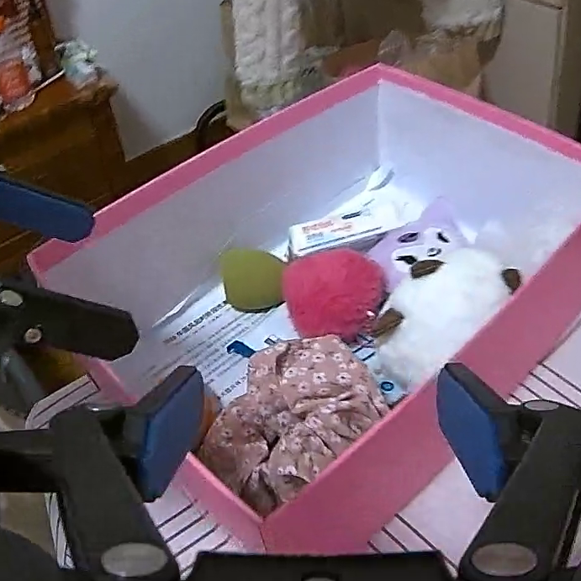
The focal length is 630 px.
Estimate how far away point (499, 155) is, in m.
0.405
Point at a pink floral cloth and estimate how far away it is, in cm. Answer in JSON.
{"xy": [310, 397], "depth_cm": 30.7}
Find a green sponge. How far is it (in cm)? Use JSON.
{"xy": [250, 272], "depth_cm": 40.8}
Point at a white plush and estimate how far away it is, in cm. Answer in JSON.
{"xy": [446, 306], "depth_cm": 30.4}
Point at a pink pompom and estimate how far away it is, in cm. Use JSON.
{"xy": [334, 291], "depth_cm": 36.2}
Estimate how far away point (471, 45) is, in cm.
118.6
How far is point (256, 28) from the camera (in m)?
1.001
